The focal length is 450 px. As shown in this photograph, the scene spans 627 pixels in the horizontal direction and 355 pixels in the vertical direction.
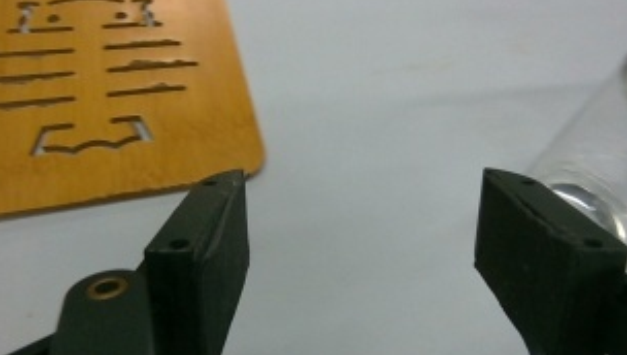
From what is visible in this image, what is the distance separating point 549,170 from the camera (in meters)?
0.186

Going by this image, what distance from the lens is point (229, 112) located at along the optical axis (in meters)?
0.209

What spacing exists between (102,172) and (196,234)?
0.128 metres

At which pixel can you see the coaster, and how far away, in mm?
(67, 93), 200 mm

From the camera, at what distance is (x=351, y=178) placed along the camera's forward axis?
206 mm

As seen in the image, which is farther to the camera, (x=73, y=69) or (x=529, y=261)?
(x=73, y=69)

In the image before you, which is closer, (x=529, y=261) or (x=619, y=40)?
(x=529, y=261)

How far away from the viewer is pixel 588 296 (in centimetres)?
6.9

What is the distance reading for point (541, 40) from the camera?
286mm

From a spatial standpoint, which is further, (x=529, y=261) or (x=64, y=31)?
(x=64, y=31)

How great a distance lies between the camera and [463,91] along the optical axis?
24.8 cm

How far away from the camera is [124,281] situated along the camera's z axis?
2.74 inches

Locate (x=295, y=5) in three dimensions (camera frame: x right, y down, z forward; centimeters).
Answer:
(-1.0, -10.2, 26.3)

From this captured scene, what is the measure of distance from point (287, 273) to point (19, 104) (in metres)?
0.136

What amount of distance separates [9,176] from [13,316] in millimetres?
55

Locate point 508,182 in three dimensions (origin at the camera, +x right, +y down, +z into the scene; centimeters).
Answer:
(4.1, 0.1, 9.2)

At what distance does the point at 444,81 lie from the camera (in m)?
0.250

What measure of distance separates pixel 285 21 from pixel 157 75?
81 millimetres
